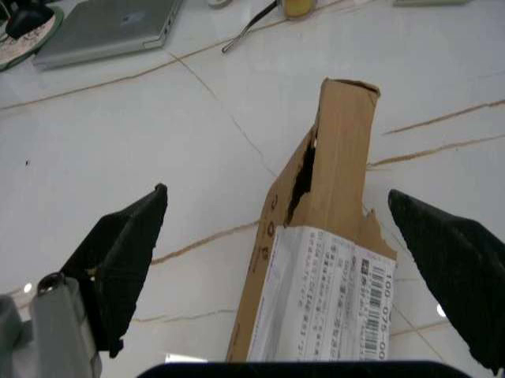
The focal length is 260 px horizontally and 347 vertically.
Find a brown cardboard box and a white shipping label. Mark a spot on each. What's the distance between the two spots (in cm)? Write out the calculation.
Brown cardboard box: at (316, 192), depth ≈ 15.4 cm
White shipping label: at (327, 302), depth ≈ 14.8 cm
Offset in the image plane ≈ 4.8 cm
Depth offset = 15.4 − 14.8 = 0.6 cm
Distance = √(offset in the image plane² + depth offset²) = √(4.8² + 0.6²) = 4.8 cm
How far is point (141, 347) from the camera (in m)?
0.23
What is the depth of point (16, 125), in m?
0.46
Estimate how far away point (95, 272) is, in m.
0.07
